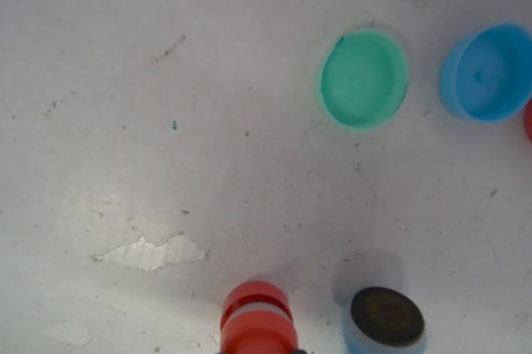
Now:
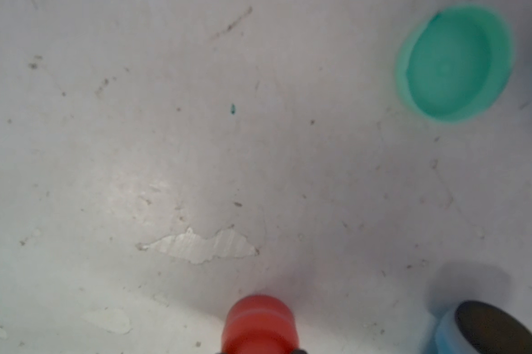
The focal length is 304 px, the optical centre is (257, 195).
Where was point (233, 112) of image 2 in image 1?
[175, 128]
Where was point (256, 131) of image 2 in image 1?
[197, 144]
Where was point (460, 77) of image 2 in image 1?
[369, 90]
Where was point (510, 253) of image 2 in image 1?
[431, 242]
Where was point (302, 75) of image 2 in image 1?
[234, 93]
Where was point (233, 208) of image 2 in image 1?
[181, 216]
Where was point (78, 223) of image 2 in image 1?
[33, 239]
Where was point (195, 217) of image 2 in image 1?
[146, 227]
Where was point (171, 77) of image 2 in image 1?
[115, 99]
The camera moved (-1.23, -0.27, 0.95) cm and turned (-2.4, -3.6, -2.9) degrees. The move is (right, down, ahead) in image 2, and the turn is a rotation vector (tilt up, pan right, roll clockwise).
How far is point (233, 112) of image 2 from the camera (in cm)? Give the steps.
Match in image 1: (175, 128)
Lens distortion: small
Corrected for the turn = (175, 128) rotated by (2.4, 3.6, 2.9) degrees = (198, 112)
Disparity in x = 198 - 233 = -35 px
Pixels from centre = 198 - 257 = -59 px
Depth = (focal length * move right - pixels from centre * move ahead) / disparity = (304 * (-1.23) - (-59) * 0.95) / (-35) = (-373.92 - (-56.05)) / (-35) = -317.87 / (-35) = 9.1 cm
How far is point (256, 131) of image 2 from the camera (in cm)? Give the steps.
Match in image 1: (197, 144)
Lens distortion: small
Corrected for the turn = (197, 144) rotated by (2.4, 3.6, 2.9) degrees = (219, 129)
Disparity in x = 219 - 256 = -37 px
Pixels from centre = 219 - 257 = -38 px
Depth = (focal length * move right - pixels from centre * move ahead) / disparity = (304 * (-1.23) - (-38) * 0.95) / (-37) = (-373.92 - (-36.1)) / (-37) = -337.82 / (-37) = 9.1 cm
